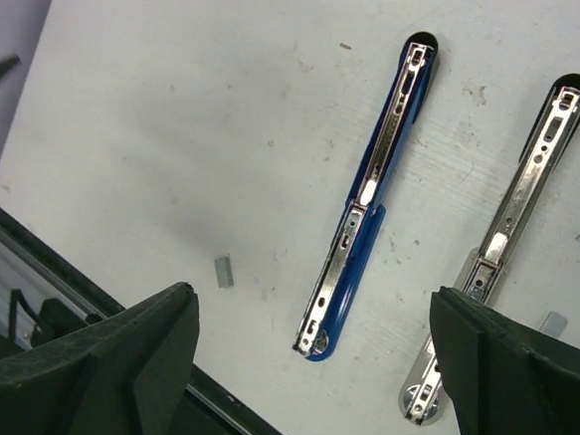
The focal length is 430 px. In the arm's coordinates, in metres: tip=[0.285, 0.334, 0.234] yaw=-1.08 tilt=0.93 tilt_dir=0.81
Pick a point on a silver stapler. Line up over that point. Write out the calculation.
Silver stapler: at (525, 189)
Where the gripper would land: (423, 258)
Error right in the image ≈ 0.077 m
Error up in the image ≈ 0.052 m
Image right, in the arm's axes = (cos(yaw), sin(yaw)) = (cos(-1.08), sin(-1.08)) = (0.471, -0.882)
Image up, in the arm's axes = (-sin(yaw), cos(yaw)) = (0.882, 0.471)
Move = error right × image right + error up × image up = 0.077 × (0.471, -0.882) + 0.052 × (0.882, 0.471) = (0.082, -0.043) m
Target = tip + move = (0.285, 0.334) + (0.082, -0.043) = (0.367, 0.291) m
Length of the move = √(0.082² + (-0.043)²) = 0.093 m
Lined up before the move (within 0.02 m)? 0.093 ≥ 0.02, so no
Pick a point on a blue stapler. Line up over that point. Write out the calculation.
Blue stapler: at (371, 189)
Where the gripper would land: (423, 258)
Error right in the image ≈ -0.037 m
Error up in the image ≈ 0.057 m
Image right, in the arm's axes = (cos(yaw), sin(yaw)) = (cos(-1.08), sin(-1.08)) = (0.471, -0.882)
Image up, in the arm's axes = (-sin(yaw), cos(yaw)) = (0.882, 0.471)
Move = error right × image right + error up × image up = -0.037 × (0.471, -0.882) + 0.057 × (0.882, 0.471) = (0.033, 0.059) m
Target = tip + move = (0.285, 0.334) + (0.033, 0.059) = (0.318, 0.393) m
Length of the move = √(0.033² + 0.059²) = 0.068 m
Lined up before the move (within 0.02 m)? 0.068 ≥ 0.02, so no
